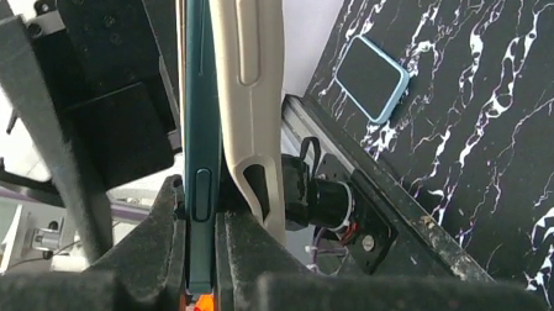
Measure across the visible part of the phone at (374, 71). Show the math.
Actual size ≈ 7.9 cm
Endpoints: (352, 101), (387, 56)
Size in pixels = √((387 - 352)² + (101 - 56)²) = 57 px
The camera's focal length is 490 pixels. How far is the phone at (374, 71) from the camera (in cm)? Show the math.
Distance = focal length × actual size / size in pixels = 490 × 7.9 / 57 = 67.9 cm
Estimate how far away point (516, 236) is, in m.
0.404
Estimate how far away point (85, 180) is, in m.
0.201
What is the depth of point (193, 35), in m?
0.095
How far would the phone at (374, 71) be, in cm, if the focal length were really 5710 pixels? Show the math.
Distance = focal length × actual size / size in pixels = 5710 × 7.9 / 57 = 791.4 cm
